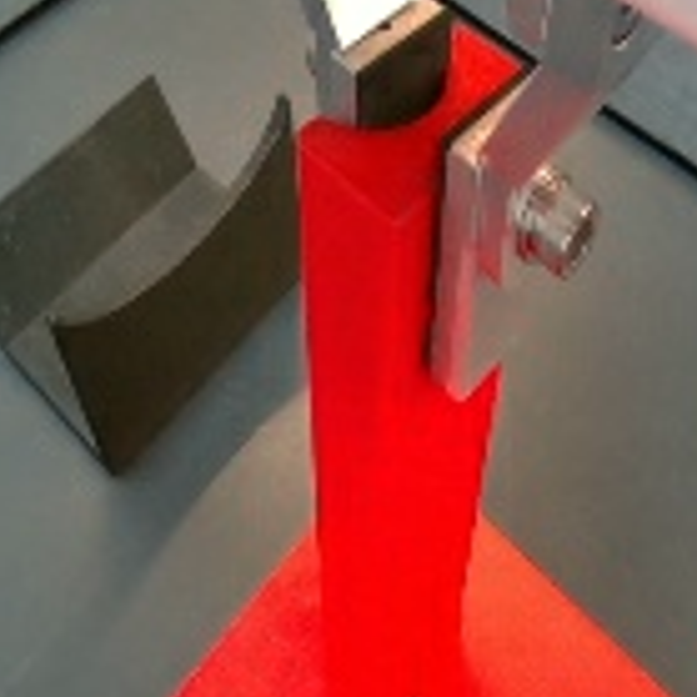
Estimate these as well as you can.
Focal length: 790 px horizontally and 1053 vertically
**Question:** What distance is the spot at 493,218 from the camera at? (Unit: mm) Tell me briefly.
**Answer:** I'd estimate 120mm.

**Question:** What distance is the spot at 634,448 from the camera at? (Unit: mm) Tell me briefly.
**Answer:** I'd estimate 333mm.

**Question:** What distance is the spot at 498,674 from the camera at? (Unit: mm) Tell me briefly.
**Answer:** I'd estimate 235mm.

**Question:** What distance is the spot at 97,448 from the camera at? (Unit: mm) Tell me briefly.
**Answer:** I'd estimate 323mm.

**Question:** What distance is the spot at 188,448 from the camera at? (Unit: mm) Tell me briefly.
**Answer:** I'd estimate 340mm.

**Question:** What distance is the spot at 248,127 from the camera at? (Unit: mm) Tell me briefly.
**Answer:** I'd estimate 441mm.

